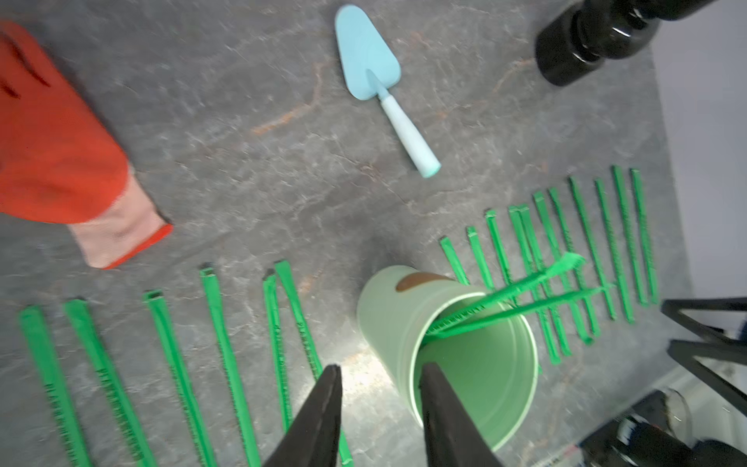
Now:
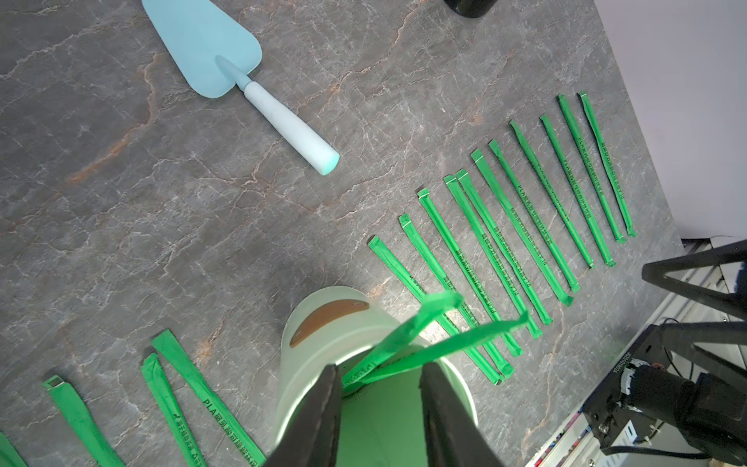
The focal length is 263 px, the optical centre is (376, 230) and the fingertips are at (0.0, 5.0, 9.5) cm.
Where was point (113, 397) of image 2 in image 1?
[238, 298]
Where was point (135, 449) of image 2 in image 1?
[242, 343]
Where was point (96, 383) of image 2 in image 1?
[231, 283]
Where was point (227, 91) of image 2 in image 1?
[370, 97]
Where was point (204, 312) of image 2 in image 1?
[313, 255]
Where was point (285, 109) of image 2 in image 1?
[409, 121]
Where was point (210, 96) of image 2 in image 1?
[359, 97]
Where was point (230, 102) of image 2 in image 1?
[368, 105]
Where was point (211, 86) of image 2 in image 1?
[360, 91]
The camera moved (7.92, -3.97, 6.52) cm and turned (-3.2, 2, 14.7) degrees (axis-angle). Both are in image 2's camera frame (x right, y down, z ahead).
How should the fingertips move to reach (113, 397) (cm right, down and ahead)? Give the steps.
In image 1: (238, 298)
Lens distortion: small
Without the rotation = (238, 298) rotated by (3.2, -2, -14.7) degrees = (249, 318)
Parallax in x = 249 − 113 = 136 px
Pixels from centre = 249 − 376 = -127 px
Depth = (focal length × move right − pixels from centre × move ahead) ÷ parallax = (263 × 7.92 − (-127) × 6.52) ÷ 136 = (2082.96 − (-828.04)) ÷ 136 = 2911 ÷ 136 = 21.4 cm
Right of the camera ≈ -21.5 cm
Down from the camera ≈ 12.8 cm
From the fingertips = (right, down, depth) − fingertips = (-21.5, 12.8, 21.4) − (0.0, 5.0, 9.5) = (-21.5, 7.8, 11.9) cm
Is that point where the fingertips would close? no
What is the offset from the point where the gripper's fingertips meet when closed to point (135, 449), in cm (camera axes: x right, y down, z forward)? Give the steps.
In image 1: (242, 343)
Lens distortion: small
Without the rotation = (242, 343) rotated by (3.2, -2, -14.7) degrees = (265, 359)
Parallax in x = 265 − 135 = 130 px
Pixels from centre = 265 − 376 = -111 px
Depth = (focal length × move right − pixels from centre × move ahead) ÷ parallax = (263 × 7.92 − (-111) × 6.52) ÷ 130 = (2082.96 − (-723.72)) ÷ 130 = 2806.68 ÷ 130 = 21.6 cm
Right of the camera ≈ -19.9 cm
Down from the camera ≈ 17.0 cm
From the fingertips = (right, down, depth) − fingertips = (-19.9, 17.0, 21.6) − (0.0, 5.0, 9.5) = (-19.9, 12.0, 12.1) cm
Is that point where the fingertips would close? no
